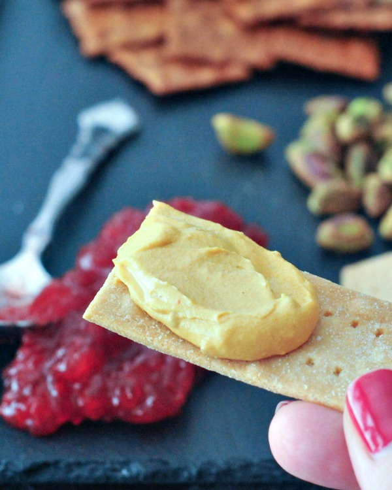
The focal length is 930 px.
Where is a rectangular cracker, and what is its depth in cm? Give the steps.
Position in the image: (175, 70)
Opposite edges: (108, 57), (249, 77)
Apparent span = √((249 − 108)² + (77 − 57)²) = 142 px
Actual span ≈ 4.9 cm
Depth = focal length × actual span / apparent span = 930 × 4.9 / 142 = 32.1 cm
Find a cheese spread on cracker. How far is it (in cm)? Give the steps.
Position in the image: (216, 287)
Opposite edges: (126, 242), (310, 332)
Apparent span = √((310 − 126)² + (332 − 242)²) = 205 px
Actual span ≈ 4.2 cm
Depth = focal length × actual span / apparent span = 930 × 4.2 / 205 = 19.1 cm
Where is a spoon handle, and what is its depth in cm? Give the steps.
Position in the image: (74, 175)
Opposite edges: (25, 249), (118, 104)
Apparent span = √((118 − 25)² + (249 − 104)²) = 172 px
Actual span ≈ 5.3 cm
Depth = focal length × actual span / apparent span = 930 × 5.3 / 172 = 28.7 cm
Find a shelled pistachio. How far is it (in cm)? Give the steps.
Position in the image: (242, 134)
Opposite edges: (212, 124), (271, 142)
Apparent span = √((271 − 212)² + (142 − 124)²) = 62 px
Actual span ≈ 2.0 cm
Depth = focal length × actual span / apparent span = 930 × 2.0 / 62 = 30.0 cm
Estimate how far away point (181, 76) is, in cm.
31.9
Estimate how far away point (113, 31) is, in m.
0.329
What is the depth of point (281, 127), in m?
0.312
